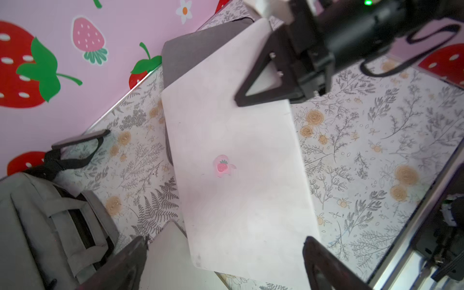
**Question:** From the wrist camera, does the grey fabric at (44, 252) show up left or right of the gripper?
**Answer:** left

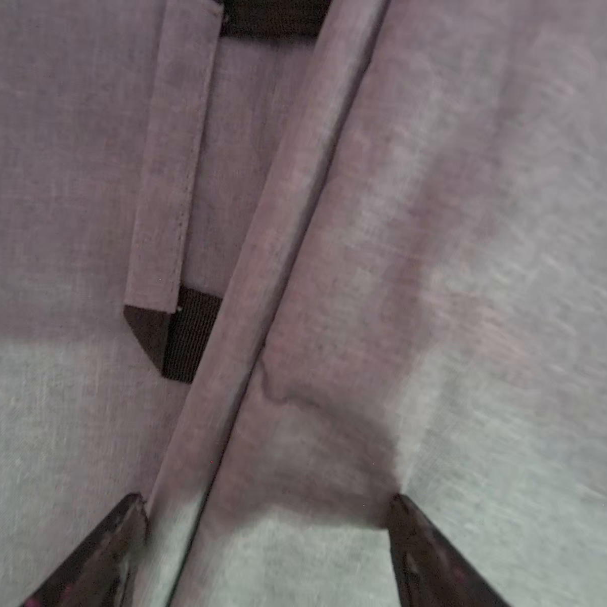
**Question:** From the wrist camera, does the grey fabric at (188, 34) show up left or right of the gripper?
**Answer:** left

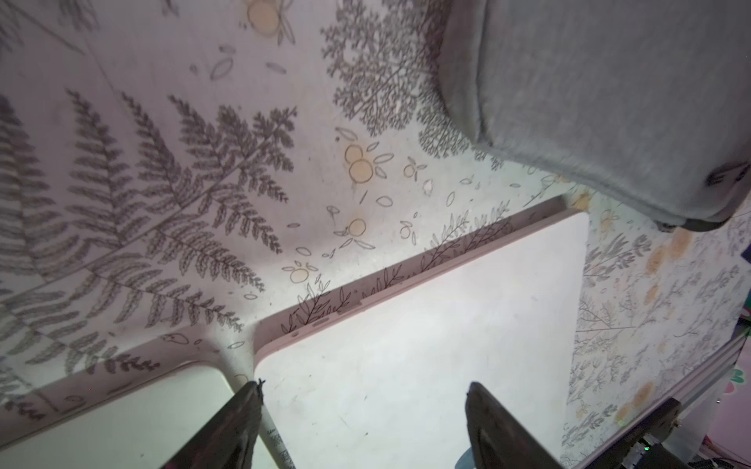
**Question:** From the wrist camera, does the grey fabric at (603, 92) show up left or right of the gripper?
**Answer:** right

